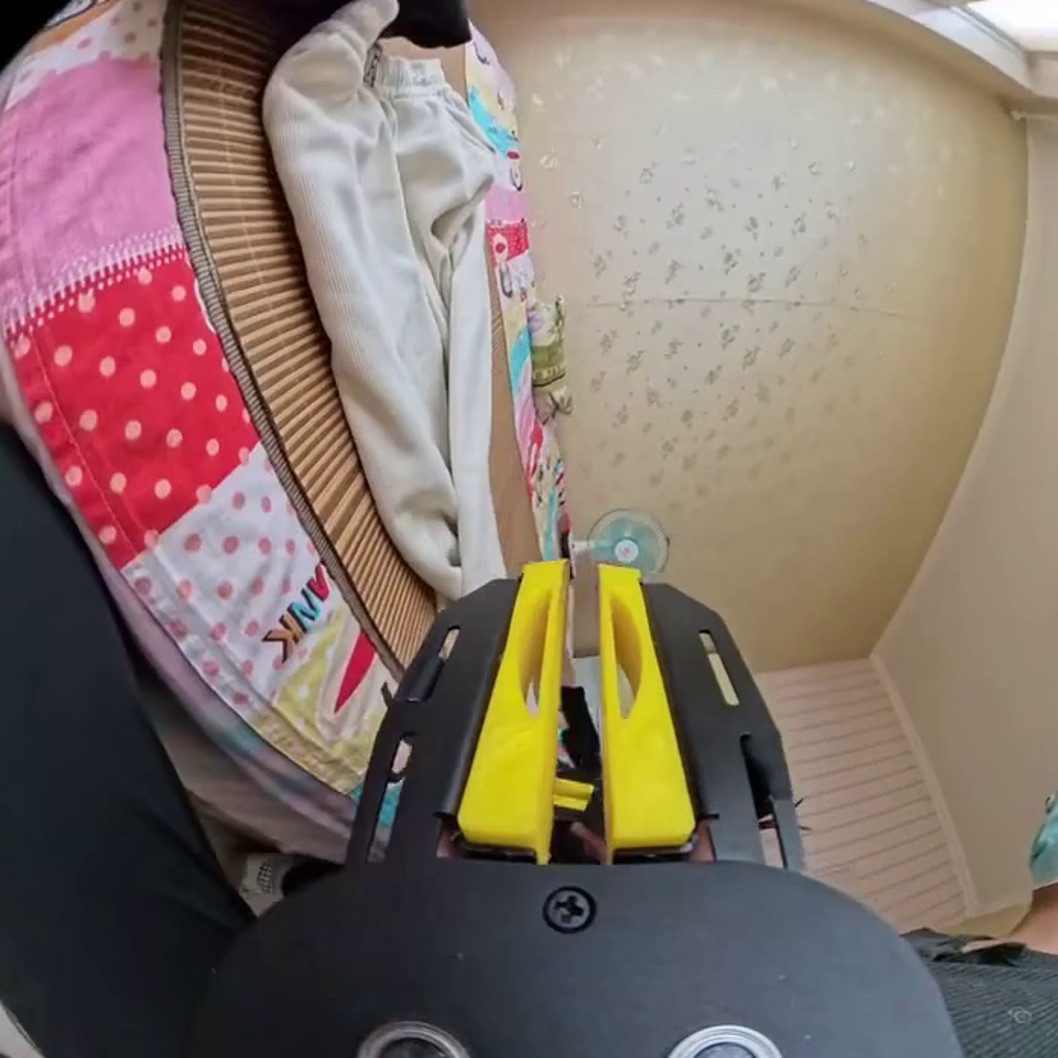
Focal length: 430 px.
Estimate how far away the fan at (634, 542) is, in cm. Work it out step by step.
Real size ≈ 40.3 cm
Endpoints: (588, 533), (668, 550)
Size in pixels = √((668 − 588)² + (550 − 533)²) = 82 px
Depth = focal length × real size ÷ size in pixels = 430 × 40.3 ÷ 82 = 211.3 cm
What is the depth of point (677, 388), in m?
1.875
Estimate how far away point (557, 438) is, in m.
2.009
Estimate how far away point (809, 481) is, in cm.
221.3
